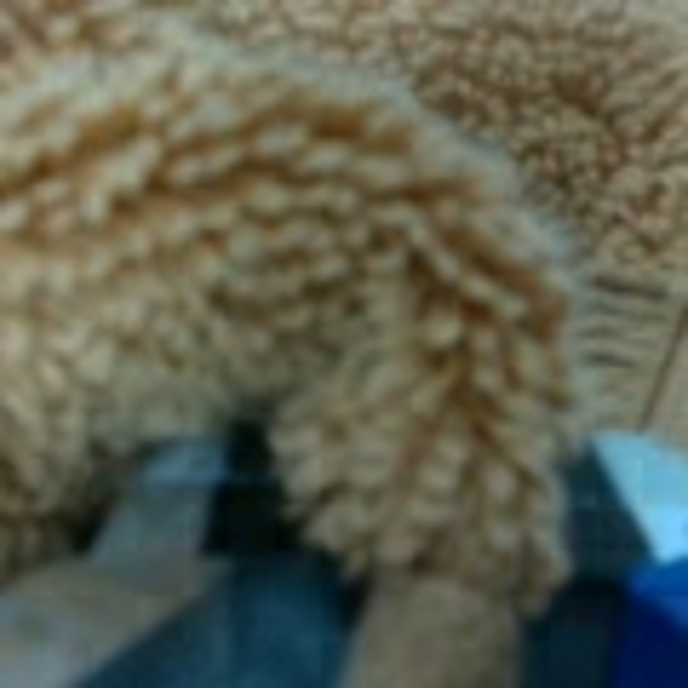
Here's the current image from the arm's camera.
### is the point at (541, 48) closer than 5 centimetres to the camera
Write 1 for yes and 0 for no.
0

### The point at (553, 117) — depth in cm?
7.1 centimetres.

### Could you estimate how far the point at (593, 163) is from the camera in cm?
7.2 centimetres.

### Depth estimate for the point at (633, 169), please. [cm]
7.2 centimetres.

